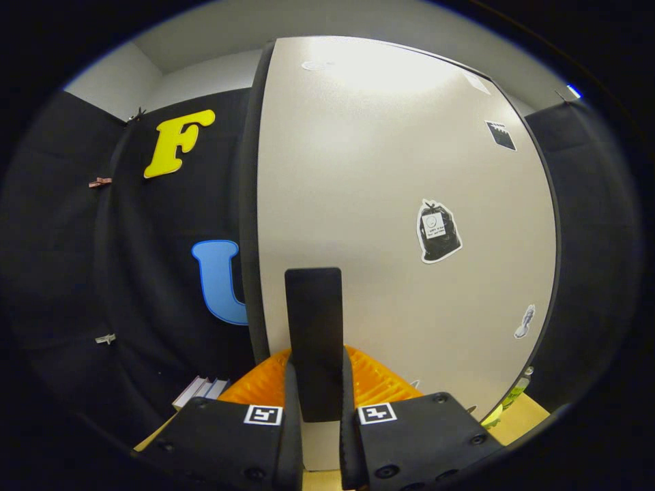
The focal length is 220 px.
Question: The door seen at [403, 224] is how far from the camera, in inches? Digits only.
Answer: 6.3

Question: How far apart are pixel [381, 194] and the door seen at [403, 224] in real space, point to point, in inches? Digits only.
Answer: 1.2

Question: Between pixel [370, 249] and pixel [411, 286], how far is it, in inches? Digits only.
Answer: 1.8

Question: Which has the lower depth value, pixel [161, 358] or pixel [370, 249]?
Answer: pixel [370, 249]

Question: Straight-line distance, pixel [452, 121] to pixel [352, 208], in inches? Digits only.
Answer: 6.3

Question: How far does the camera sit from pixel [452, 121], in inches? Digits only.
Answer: 6.6

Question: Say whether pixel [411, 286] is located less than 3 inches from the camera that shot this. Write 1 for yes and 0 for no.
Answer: 0

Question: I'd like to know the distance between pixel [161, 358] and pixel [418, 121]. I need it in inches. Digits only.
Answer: 38.2

